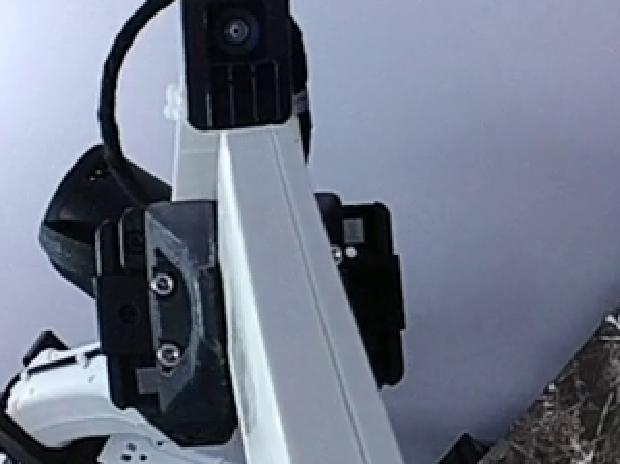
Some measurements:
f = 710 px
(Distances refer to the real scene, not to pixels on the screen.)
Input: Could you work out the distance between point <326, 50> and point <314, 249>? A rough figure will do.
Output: About 52 centimetres.
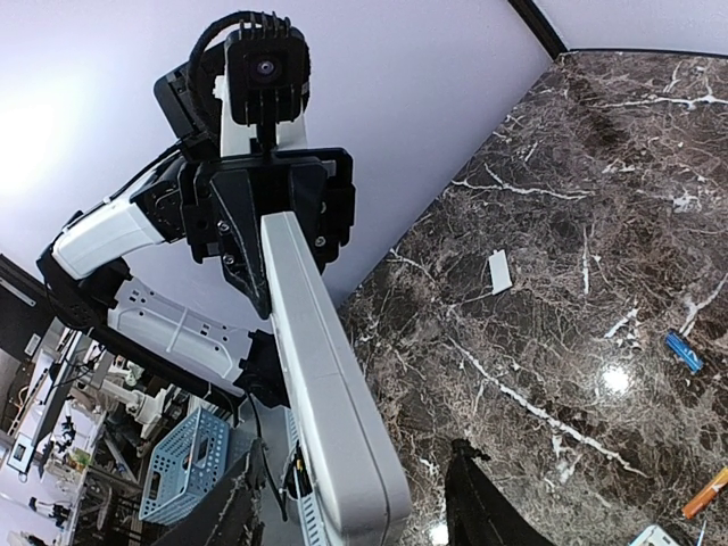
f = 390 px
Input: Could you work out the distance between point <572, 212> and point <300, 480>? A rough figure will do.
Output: About 51 centimetres.
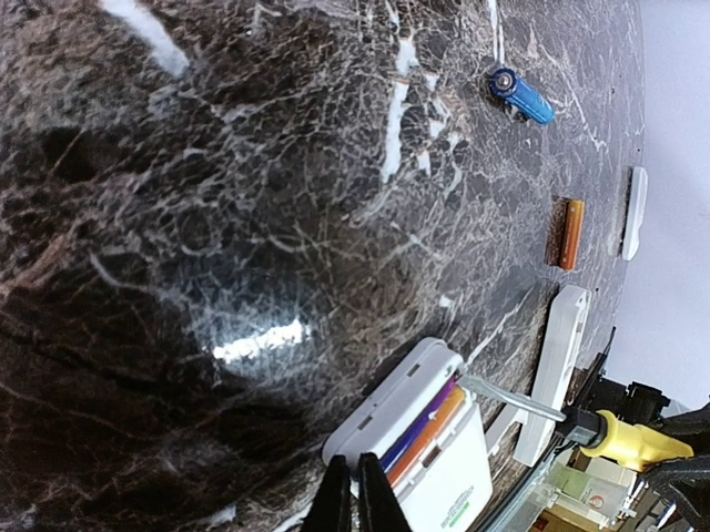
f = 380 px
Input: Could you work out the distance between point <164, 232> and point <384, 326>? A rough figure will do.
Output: About 7 centimetres.
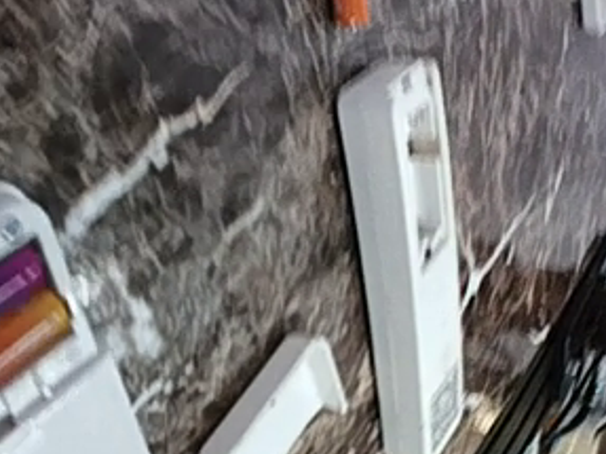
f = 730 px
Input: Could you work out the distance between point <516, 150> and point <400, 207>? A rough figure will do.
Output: About 18 centimetres.
